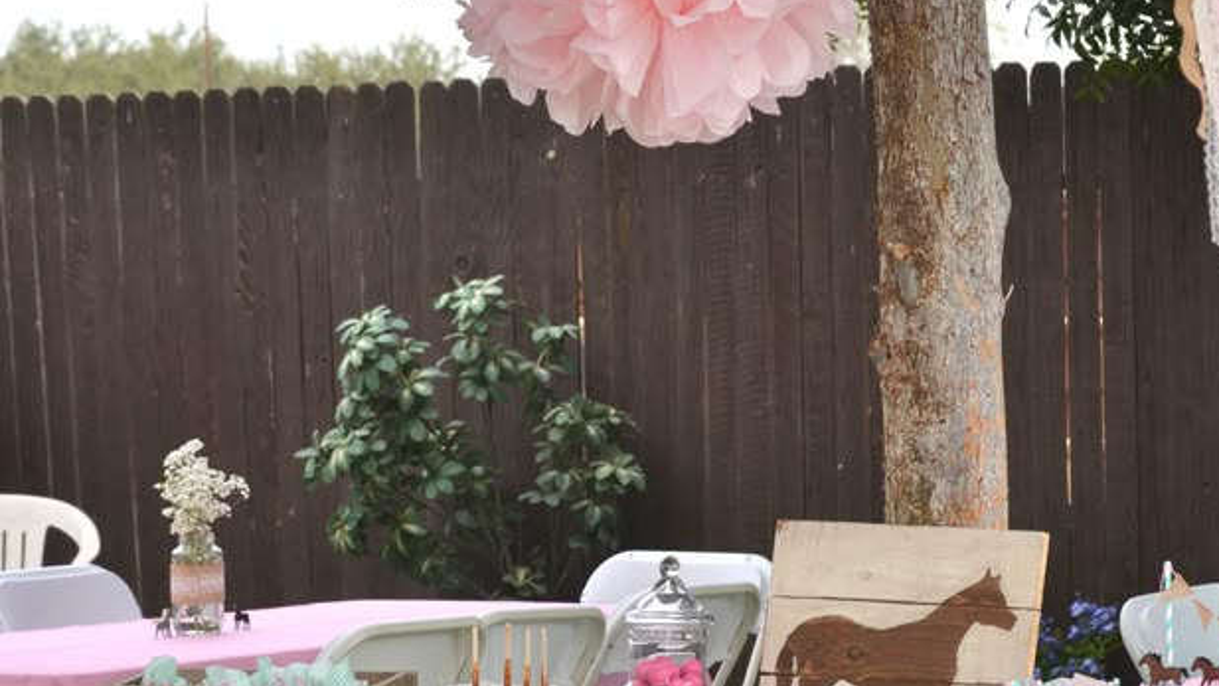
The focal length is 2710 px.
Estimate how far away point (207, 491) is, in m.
5.680
